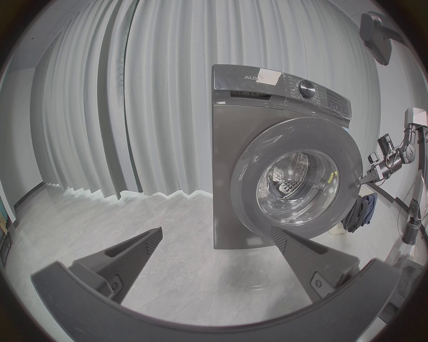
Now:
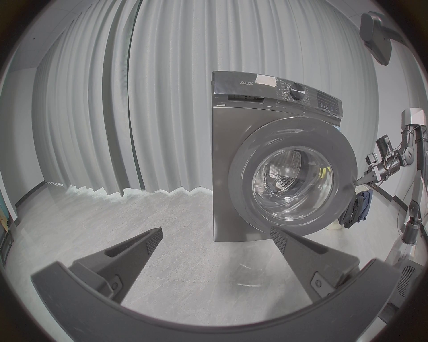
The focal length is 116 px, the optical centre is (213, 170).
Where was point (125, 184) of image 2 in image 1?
[121, 187]
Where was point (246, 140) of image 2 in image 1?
[252, 143]
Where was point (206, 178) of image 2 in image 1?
[206, 180]
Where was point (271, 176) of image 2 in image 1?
[274, 179]
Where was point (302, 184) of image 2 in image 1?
[309, 190]
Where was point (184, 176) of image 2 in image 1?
[183, 178]
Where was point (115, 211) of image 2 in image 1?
[111, 215]
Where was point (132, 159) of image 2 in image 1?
[129, 161]
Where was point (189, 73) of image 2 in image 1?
[188, 70]
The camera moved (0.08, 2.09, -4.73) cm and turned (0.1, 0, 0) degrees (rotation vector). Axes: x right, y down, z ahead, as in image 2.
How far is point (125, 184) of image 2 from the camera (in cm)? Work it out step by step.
In image 1: (121, 187)
Lens distortion: too large to triangulate
Estimated depth ≈ 100.6 cm
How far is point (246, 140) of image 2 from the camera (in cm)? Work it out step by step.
In image 1: (252, 143)
Lens distortion: small
With the camera's turn undone = (252, 143) rotated by (-0.1, 0, 0) degrees = (252, 143)
Disparity in x = 252 − 246 = 6 px, too small to triangulate
Estimated depth ≈ 35.4 cm
